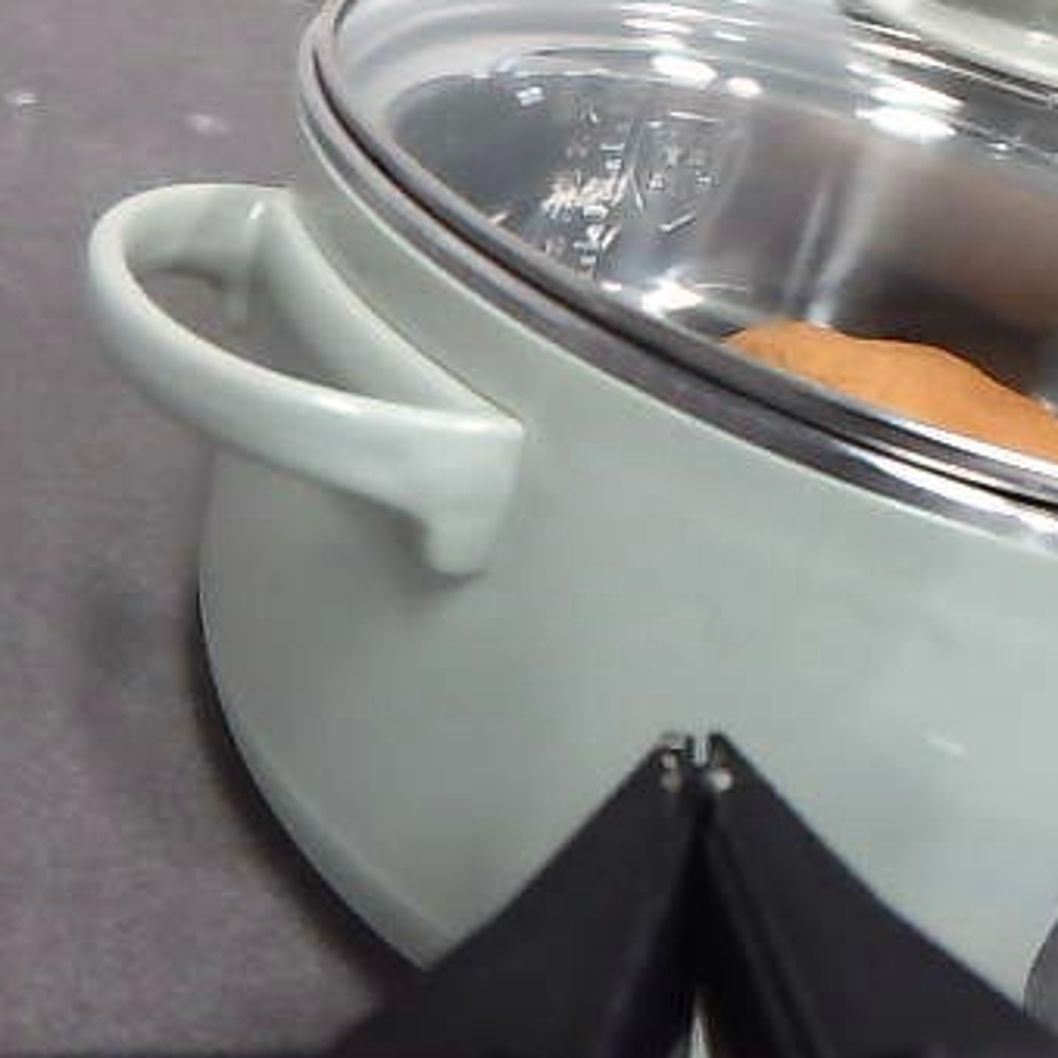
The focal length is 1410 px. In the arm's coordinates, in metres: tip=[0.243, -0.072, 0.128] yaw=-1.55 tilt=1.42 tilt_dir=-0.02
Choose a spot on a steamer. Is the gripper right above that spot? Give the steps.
Steamer: pixel (700, 647)
Going straight down, the gripper lands: below the image
Offset right in the image ~ 0.006 m
Offset up in the image ~ 0.050 m
Image right, in the arm's axes = (cos(yaw), sin(yaw)) = (cos(-1.55), sin(-1.55)) = (0.021, -1.000)
Image up, in the arm's axes = (-sin(yaw), cos(yaw)) = (1.000, 0.021)
Move = offset right * image right + offset up * image up = 0.006 * (0.021, -1.000) + 0.050 * (1.000, 0.021) = (0.050, -0.005) m
Target = tip + move = (0.243, -0.072) + (0.050, -0.005) = (0.293, -0.077) m
Distance to move = sqrt(0.050**2 + (-0.005)**2) = 0.050 m
Lined up (within 0.02 m)? 0.050 >= 0.02, so no
